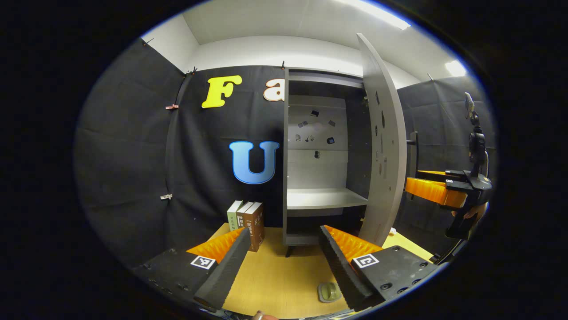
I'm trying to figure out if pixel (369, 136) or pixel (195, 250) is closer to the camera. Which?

Pixel (195, 250).

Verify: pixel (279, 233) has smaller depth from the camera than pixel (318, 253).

No.

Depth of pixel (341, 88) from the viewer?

The depth is 55.6 centimetres.

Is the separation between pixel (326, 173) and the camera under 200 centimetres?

Yes.

